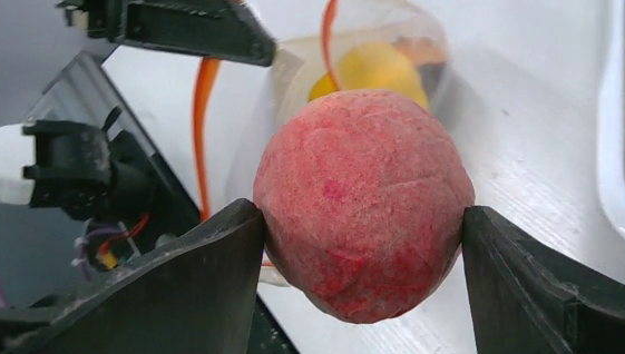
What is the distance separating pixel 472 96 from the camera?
458 mm

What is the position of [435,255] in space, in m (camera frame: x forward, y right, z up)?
(0.132, 0.034, -0.022)

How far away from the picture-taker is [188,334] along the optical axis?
9.1 centimetres

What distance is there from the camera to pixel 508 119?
435 millimetres

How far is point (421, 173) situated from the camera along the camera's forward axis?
13.1 cm

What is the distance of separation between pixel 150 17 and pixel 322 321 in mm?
320

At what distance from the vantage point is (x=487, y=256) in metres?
0.109

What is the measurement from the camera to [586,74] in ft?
1.344

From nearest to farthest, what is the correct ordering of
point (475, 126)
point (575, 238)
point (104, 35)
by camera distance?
point (104, 35) → point (575, 238) → point (475, 126)

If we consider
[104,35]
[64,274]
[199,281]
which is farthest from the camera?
[64,274]

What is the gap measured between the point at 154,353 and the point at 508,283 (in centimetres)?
6.6

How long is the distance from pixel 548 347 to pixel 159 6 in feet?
0.830

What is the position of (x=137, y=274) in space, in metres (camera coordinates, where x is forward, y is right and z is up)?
(0.089, -0.030, -0.017)

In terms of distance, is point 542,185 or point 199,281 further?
point 542,185

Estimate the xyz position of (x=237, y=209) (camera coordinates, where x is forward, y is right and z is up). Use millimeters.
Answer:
(132, -19, -9)

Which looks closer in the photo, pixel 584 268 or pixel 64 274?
pixel 584 268

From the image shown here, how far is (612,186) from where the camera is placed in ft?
0.833

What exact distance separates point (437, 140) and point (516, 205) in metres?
0.312

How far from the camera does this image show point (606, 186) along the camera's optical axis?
0.255m

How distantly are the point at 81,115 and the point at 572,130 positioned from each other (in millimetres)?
644

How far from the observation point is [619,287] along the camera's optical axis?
75 mm

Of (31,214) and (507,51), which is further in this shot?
(31,214)

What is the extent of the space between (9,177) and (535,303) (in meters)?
0.502
